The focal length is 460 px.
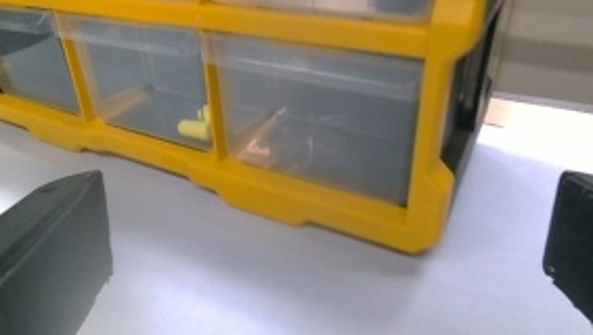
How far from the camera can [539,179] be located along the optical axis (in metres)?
0.30

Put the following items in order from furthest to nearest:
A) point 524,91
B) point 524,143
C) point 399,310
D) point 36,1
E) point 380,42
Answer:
point 524,91, point 524,143, point 36,1, point 399,310, point 380,42

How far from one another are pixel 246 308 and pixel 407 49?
137mm

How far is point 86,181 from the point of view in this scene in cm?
8.5

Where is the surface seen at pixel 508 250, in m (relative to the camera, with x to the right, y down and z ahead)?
(0.111, 0.044, 0.243)

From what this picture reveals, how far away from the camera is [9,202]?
11.40 inches

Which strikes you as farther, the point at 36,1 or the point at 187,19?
the point at 36,1

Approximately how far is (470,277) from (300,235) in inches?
3.54

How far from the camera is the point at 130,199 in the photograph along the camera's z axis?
288 mm

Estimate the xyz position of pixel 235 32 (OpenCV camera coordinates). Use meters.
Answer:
(-0.031, -0.068, 0.226)

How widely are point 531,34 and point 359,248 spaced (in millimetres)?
1271

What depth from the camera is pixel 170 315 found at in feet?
0.70

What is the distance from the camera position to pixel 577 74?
1.27m

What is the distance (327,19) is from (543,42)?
1294 mm

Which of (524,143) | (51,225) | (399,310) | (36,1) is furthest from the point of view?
(524,143)

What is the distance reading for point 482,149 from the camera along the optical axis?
0.33 m

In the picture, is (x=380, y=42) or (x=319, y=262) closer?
(x=380, y=42)

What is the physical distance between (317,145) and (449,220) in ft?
0.29

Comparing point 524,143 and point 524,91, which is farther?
point 524,91

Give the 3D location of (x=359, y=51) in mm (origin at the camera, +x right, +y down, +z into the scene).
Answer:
(28, -51, 200)

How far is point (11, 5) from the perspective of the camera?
0.30m

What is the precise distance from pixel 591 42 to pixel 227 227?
131.0cm

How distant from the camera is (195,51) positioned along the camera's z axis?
23.9cm
